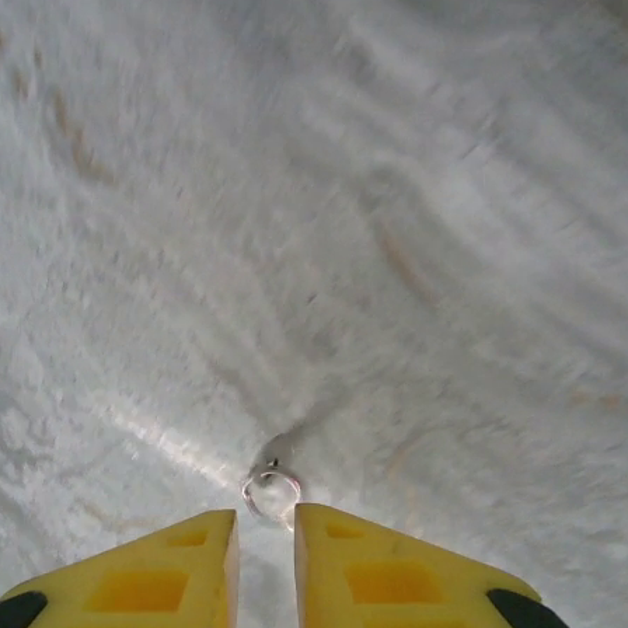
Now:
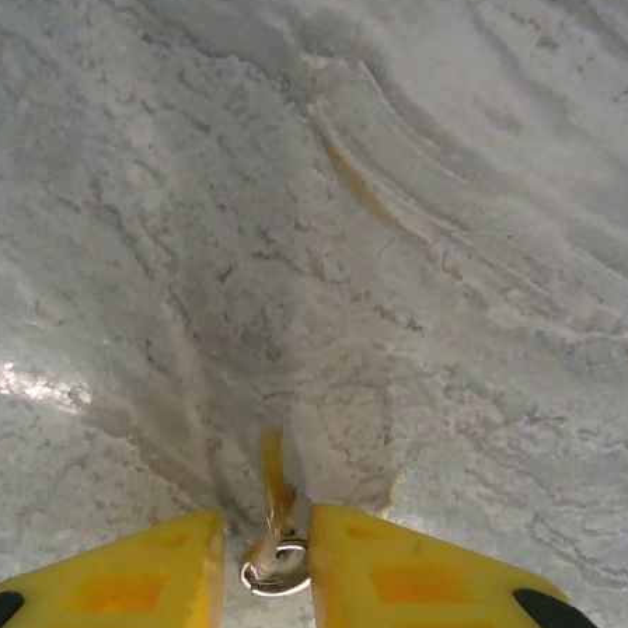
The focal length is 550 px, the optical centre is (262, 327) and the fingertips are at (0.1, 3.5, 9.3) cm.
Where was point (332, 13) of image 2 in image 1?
[391, 165]
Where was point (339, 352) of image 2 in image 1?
[372, 357]
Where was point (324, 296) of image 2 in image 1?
[366, 321]
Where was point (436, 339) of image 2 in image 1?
[436, 360]
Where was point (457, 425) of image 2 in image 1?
[446, 420]
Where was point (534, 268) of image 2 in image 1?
[506, 323]
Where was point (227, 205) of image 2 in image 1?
[317, 259]
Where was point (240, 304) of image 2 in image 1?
[315, 319]
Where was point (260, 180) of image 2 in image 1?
[339, 246]
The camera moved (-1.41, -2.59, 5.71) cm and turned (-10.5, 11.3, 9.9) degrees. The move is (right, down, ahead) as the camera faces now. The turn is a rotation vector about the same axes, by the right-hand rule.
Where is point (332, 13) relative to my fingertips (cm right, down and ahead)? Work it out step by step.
Match in image 1: (391, 165)
Lens distortion: small
With the camera's turn undone = (391, 165) rotated by (10.5, -11.3, -9.9) degrees = (246, 41)
Disparity in x = 246 − 332 = -86 px
Pixels from centre = 246 − 262 = -16 px
Depth = (focal length × move right − pixels from centre × move ahead) ÷ disparity = (550 × (-1.41) − (-16) × 5.71) ÷ (-86) = (-775.5 − (-91.36)) ÷ (-86) = -684.14 ÷ (-86) = 8.0 cm
Right of the camera = (x − centre x) × depth ÷ focal length = (332 − 262) × 8.0 ÷ 550 = 1.0 cm
Down from the camera = (y − centre y) × depth ÷ focal length = (13 − 327) × 8.0 ÷ 550 = -4.6 cm
From the fingertips = (right, down, depth) − fingertips = (1.0, -4.6, 8.0) − (0.1, 3.5, 9.3) = (0.9, -8.1, -1.3) cm
Between the fingers? no
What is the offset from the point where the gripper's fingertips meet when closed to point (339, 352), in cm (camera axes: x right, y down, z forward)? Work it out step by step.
Match in image 1: (372, 357)
Lens distortion: small
With the camera's turn undone = (372, 357) rotated by (10.5, -11.3, -9.9) degrees = (258, 246)
Disparity in y = 246 − 352 = -106 px
Pixels from centre = 246 − 327 = -81 px
Depth = (focal length × move down − pixels from centre × move ahead) ÷ disparity = (550 × (-2.59) − (-81) × 5.71) ÷ (-106) = (-1424.5 − (-462.51)) ÷ (-106) = -961.99 ÷ (-106) = 9.1 cm
Right of the camera = (x − centre x) × depth ÷ focal length = (339 − 262) × 9.1 ÷ 550 = 1.3 cm
Down from the camera = (y − centre y) × depth ÷ focal length = (352 − 327) × 9.1 ÷ 550 = 0.4 cm
From the fingertips = (right, down, depth) − fingertips = (1.3, 0.4, 9.1) − (0.1, 3.5, 9.3) = (1.2, -3.1, -0.2) cm
Between the fingers? no
